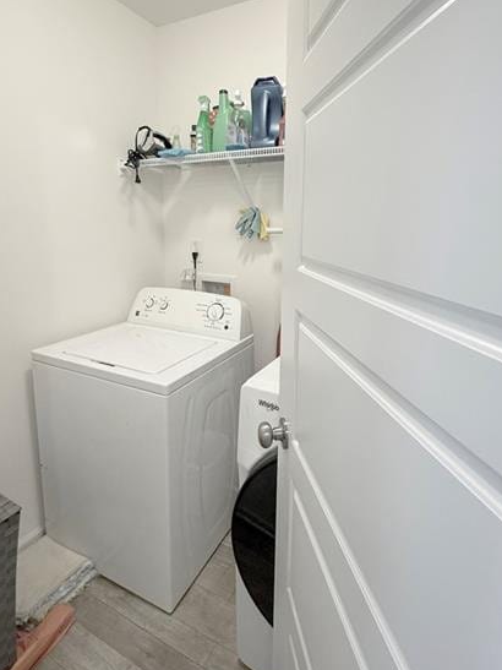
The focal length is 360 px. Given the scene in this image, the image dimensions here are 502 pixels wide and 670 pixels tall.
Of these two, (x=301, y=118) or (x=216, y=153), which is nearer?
(x=301, y=118)

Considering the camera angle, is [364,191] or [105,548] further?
[105,548]

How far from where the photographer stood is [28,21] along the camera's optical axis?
4.87 ft

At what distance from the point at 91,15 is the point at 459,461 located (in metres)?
2.45

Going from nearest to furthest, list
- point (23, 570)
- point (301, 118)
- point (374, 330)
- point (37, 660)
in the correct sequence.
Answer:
1. point (374, 330)
2. point (301, 118)
3. point (37, 660)
4. point (23, 570)

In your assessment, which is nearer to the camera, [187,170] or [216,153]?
[216,153]

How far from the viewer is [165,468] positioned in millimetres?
1490

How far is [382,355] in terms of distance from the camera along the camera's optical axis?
0.51 meters

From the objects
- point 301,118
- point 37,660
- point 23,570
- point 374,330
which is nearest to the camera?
point 374,330

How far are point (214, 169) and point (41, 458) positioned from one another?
180 centimetres

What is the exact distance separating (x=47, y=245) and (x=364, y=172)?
1.71 m

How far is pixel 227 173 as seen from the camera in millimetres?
2041

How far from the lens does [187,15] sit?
74.8 inches

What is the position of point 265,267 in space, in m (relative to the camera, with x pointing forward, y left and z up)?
(2.06, -0.09, 0.41)

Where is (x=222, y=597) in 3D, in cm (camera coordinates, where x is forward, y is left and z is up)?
(179, 12, -115)

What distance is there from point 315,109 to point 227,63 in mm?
1585

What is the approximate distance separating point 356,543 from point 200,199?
2.01 meters

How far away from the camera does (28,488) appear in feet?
6.34

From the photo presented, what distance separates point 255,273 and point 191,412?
35.9 inches

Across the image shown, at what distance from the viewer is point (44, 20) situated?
1.53 m

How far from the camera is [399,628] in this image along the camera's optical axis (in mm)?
526

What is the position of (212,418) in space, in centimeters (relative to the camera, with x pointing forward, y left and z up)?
(172, 17, -36)

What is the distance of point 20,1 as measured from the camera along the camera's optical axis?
1438 mm
